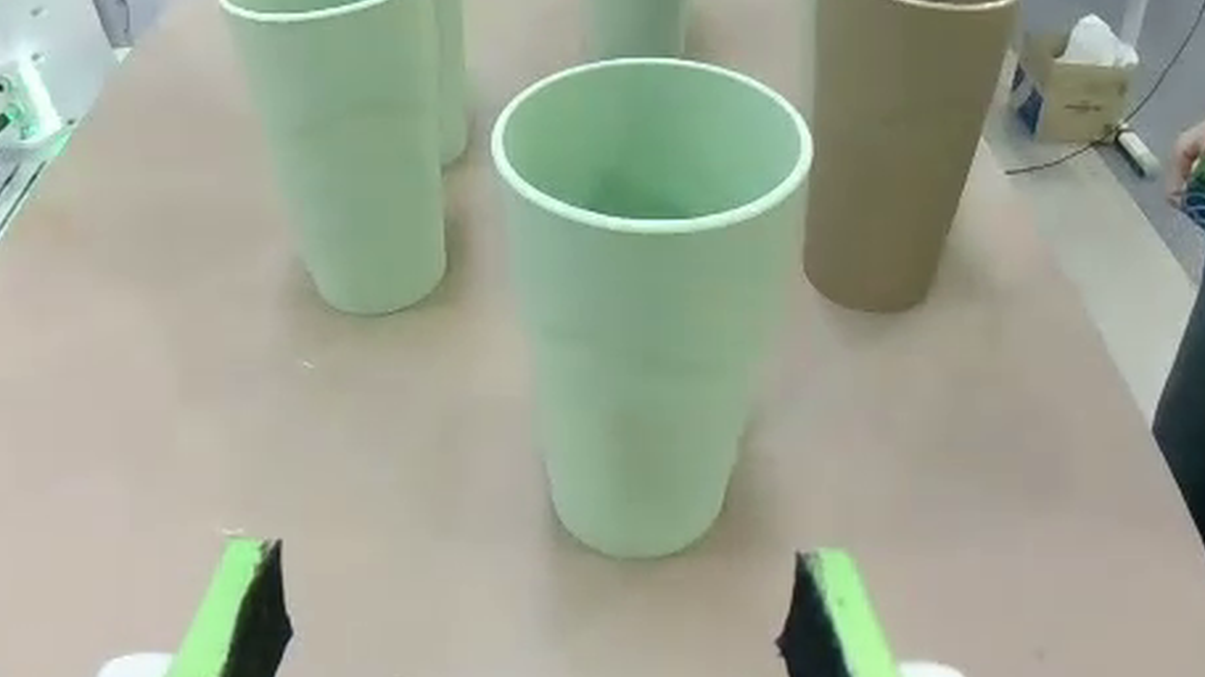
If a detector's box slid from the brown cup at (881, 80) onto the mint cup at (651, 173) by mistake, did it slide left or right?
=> Left.
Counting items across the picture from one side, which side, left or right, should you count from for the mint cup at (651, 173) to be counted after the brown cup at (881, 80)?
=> Right.
